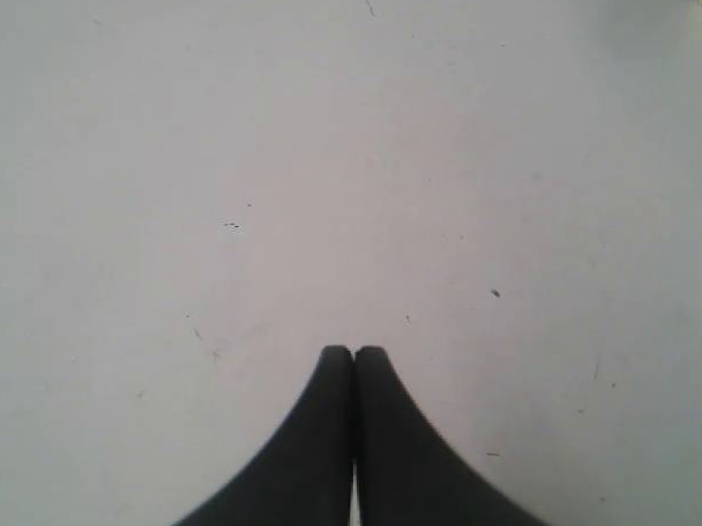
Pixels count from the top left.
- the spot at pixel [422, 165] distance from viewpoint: 32 centimetres
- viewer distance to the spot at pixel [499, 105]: 34 centimetres
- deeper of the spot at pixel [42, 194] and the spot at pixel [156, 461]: the spot at pixel [42, 194]
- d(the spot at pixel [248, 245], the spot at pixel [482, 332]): 13 centimetres
